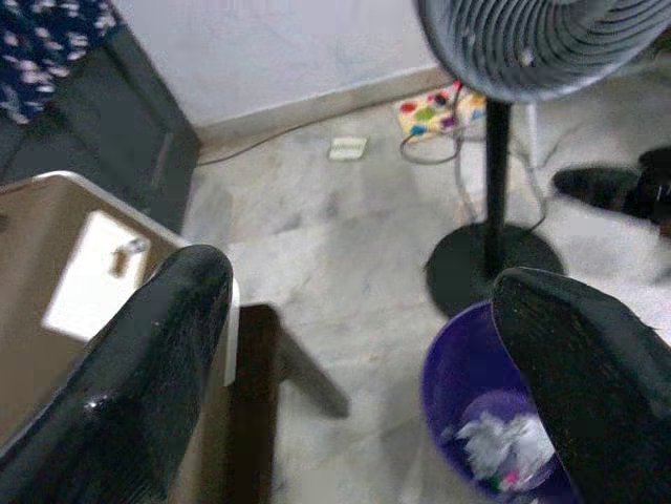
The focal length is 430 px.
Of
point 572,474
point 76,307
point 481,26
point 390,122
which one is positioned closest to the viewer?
point 572,474

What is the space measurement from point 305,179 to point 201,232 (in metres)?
0.33

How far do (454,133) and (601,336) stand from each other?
1.21 metres

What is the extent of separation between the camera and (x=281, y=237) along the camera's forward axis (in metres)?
1.14

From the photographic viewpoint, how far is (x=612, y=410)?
0.211 feet

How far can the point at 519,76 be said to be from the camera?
43.1 centimetres

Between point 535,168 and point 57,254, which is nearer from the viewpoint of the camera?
point 57,254

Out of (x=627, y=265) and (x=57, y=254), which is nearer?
(x=57, y=254)

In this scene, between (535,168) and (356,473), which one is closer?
(356,473)

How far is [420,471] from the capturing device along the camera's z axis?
77.2cm

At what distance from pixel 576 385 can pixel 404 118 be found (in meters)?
1.28

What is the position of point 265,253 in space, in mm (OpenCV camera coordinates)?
(-188, 2, 1124)

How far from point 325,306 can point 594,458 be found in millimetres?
935

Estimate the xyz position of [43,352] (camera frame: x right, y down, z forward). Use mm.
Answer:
(-179, 60, 259)

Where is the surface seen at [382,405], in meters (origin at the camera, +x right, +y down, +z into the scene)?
(0.089, 0.304, 0.851)

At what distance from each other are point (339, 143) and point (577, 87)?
0.89 m

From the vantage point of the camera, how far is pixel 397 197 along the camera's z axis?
1.11 metres

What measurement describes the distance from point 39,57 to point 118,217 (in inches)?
26.20

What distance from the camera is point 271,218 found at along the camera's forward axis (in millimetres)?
1186

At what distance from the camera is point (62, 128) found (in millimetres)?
883

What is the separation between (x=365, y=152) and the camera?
123.5 centimetres

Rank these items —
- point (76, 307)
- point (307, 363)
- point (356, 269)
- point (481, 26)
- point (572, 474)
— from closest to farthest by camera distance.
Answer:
point (572, 474), point (76, 307), point (481, 26), point (307, 363), point (356, 269)

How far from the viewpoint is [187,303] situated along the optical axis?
73 millimetres
